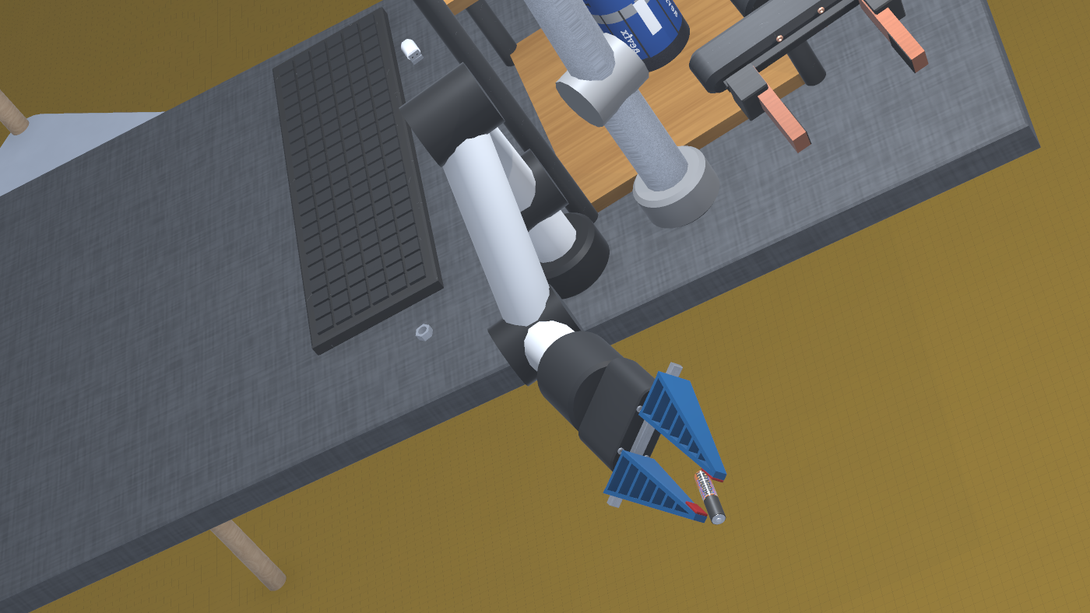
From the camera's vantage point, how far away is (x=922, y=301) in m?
3.132

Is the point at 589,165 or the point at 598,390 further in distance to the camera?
the point at 589,165

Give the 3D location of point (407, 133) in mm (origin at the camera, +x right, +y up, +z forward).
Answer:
(-128, 162, 2446)

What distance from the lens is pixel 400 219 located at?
235.7cm

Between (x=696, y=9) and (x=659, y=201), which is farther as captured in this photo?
(x=696, y=9)

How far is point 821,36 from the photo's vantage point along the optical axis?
2.255 metres

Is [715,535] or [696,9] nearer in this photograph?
[696,9]

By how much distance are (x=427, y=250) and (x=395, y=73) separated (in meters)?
0.275

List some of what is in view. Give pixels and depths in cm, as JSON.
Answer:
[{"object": "battery", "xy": [710, 498], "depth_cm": 178.8}, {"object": "keyboard", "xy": [354, 183], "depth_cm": 242.9}]

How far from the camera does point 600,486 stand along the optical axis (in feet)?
10.505

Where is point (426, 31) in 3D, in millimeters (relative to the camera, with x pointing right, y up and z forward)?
(-116, 270, 2564)

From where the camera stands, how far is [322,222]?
2414 mm

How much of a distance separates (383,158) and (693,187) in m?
0.391

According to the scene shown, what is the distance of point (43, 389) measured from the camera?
2495 millimetres

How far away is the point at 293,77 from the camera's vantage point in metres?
2.598

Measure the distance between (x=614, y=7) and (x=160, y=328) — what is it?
54.3 cm

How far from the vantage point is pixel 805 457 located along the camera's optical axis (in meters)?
3.063
